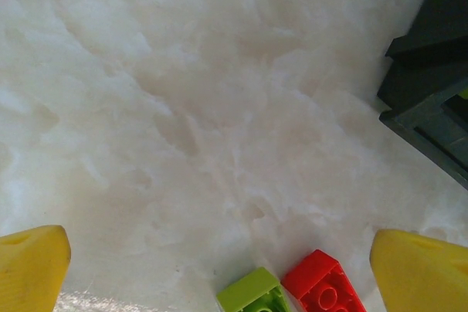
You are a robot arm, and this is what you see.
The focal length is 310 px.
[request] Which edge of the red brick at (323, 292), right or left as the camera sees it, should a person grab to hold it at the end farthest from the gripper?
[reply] right
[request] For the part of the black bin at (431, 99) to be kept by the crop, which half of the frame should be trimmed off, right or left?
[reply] left
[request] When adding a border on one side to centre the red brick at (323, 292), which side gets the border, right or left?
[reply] right
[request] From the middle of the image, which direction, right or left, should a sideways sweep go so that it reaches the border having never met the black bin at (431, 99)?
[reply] left
